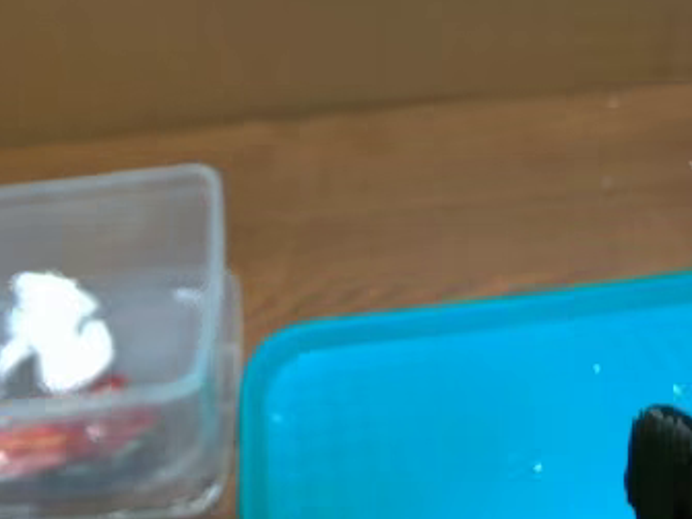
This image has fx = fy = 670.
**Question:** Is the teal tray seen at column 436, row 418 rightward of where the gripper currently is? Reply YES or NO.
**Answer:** YES

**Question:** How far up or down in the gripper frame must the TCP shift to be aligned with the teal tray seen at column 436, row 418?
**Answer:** down 22.2 cm

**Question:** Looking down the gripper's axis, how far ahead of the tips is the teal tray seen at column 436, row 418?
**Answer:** 22.8 cm

